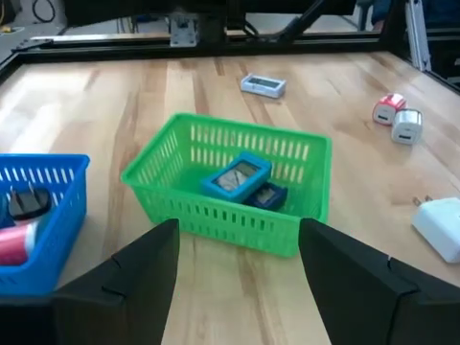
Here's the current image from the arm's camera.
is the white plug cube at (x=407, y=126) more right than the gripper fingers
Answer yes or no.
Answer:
Yes.
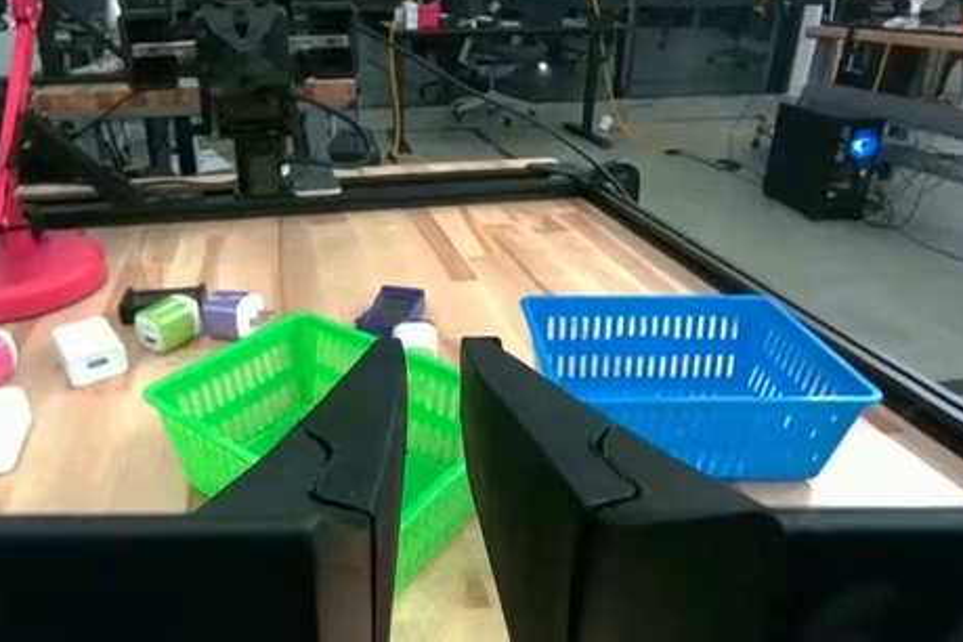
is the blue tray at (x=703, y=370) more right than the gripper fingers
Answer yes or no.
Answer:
Yes.
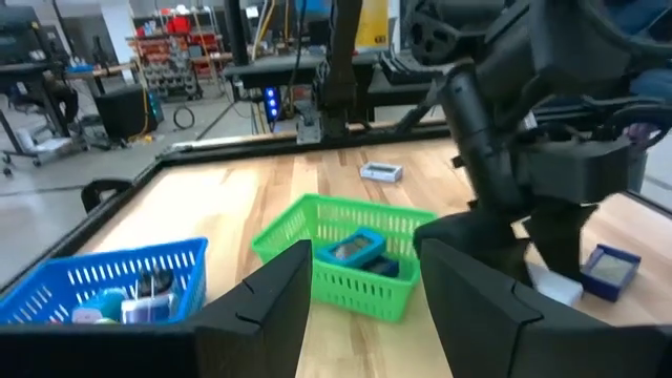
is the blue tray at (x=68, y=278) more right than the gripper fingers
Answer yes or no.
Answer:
No.
